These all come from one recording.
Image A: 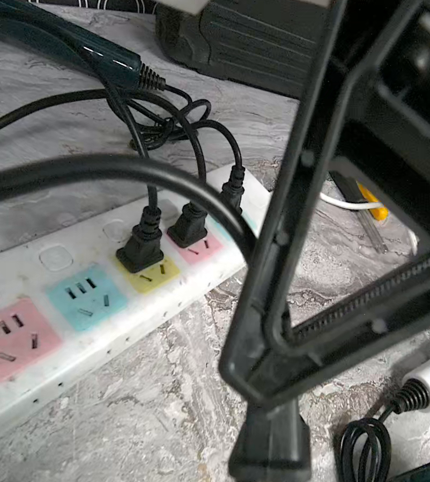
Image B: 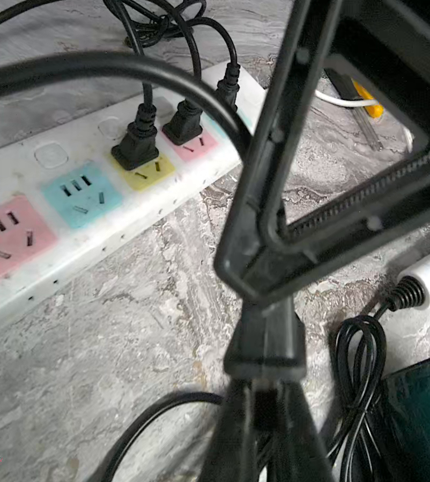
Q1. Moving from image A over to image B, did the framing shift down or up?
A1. down

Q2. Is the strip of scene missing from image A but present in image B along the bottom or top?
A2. bottom

